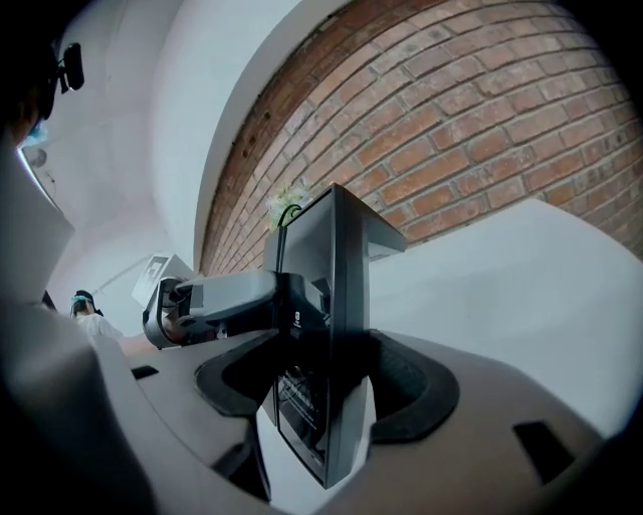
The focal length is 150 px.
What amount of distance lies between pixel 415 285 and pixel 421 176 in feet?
0.854

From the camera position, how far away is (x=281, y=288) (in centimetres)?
11.9

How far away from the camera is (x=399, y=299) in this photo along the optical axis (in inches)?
11.02

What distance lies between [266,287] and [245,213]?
76.0 cm

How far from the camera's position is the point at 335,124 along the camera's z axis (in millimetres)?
344

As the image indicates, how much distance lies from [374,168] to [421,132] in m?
0.148

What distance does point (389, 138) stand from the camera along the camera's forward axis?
30.2 centimetres

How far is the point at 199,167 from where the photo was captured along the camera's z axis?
0.523 metres

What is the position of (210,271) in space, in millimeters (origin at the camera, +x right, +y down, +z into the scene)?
(-1440, 197, 1684)

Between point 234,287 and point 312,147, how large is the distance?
0.470 metres

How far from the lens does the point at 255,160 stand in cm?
53.5

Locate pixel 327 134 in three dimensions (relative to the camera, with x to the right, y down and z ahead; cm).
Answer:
(1.1, -34.8, 36.9)

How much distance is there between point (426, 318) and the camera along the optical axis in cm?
20.9

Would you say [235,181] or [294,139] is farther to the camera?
[235,181]

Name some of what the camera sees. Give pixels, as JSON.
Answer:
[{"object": "black monitor", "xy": [332, 302]}]

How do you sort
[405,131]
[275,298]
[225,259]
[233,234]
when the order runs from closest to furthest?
[275,298] < [405,131] < [233,234] < [225,259]

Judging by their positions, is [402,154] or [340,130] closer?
[402,154]

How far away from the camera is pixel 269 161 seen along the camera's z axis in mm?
506
